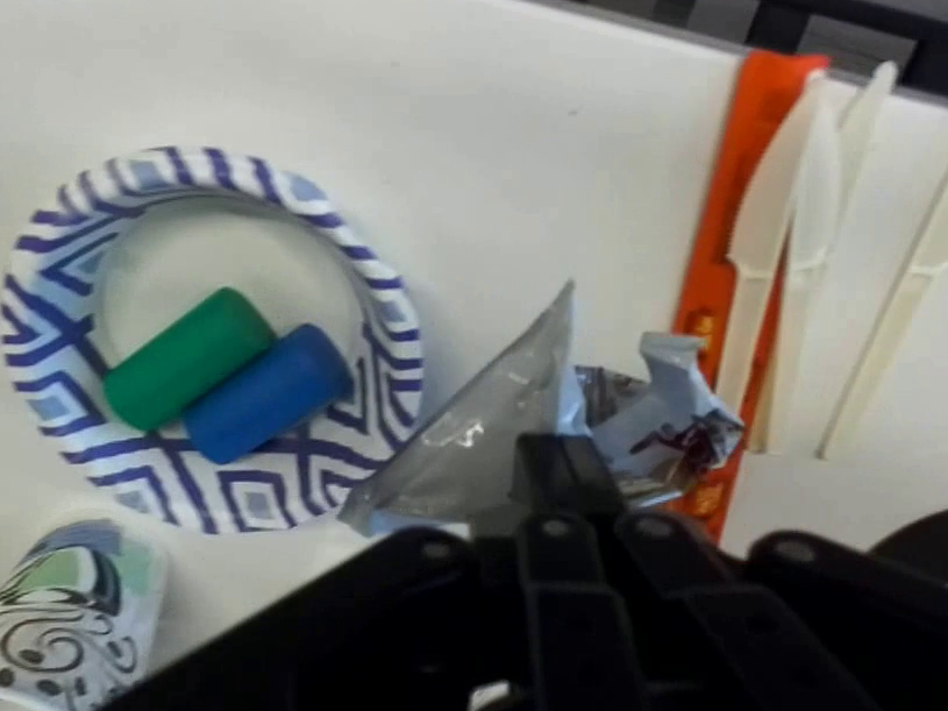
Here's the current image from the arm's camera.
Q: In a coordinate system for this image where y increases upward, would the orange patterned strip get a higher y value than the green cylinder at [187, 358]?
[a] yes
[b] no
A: a
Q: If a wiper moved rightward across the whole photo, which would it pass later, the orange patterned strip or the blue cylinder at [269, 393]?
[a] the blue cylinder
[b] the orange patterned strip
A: b
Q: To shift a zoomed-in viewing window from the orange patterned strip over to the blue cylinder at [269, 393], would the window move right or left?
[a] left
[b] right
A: a
